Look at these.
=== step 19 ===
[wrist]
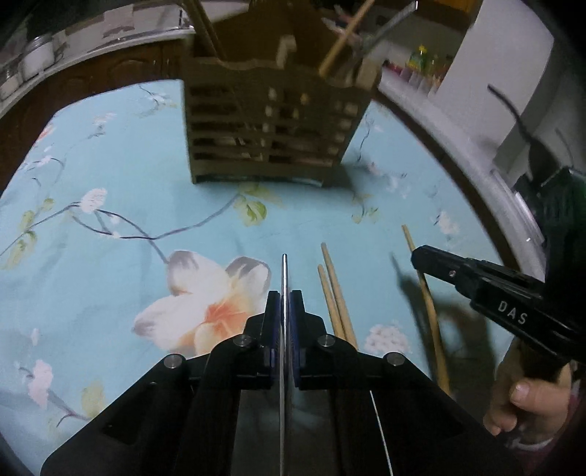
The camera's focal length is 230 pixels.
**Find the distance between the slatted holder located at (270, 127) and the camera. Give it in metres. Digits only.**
0.165

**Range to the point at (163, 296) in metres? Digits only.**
0.137

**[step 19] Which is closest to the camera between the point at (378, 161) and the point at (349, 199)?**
point at (349, 199)

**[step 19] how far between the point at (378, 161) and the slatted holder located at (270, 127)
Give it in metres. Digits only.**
0.196

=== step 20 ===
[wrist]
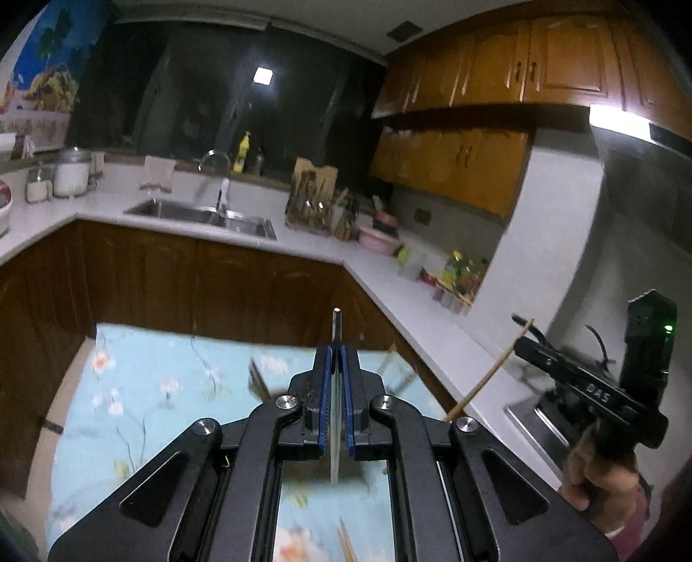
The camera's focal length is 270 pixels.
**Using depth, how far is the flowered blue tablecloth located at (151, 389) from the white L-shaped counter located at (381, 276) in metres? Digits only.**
1.078

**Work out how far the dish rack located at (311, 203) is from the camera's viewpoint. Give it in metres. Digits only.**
1.541

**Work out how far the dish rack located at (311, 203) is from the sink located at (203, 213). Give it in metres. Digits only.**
0.648

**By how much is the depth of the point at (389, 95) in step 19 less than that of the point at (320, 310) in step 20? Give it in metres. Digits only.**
0.979

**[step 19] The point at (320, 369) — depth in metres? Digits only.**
0.062

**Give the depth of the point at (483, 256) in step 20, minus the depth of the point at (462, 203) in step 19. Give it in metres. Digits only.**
0.866

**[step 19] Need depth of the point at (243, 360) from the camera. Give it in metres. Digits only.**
0.067

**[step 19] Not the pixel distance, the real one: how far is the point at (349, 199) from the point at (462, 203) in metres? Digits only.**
0.267

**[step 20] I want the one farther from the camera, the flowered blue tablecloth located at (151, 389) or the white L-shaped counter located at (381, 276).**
white L-shaped counter

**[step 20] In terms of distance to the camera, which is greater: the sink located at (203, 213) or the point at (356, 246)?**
point at (356, 246)

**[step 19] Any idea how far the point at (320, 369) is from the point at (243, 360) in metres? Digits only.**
0.026

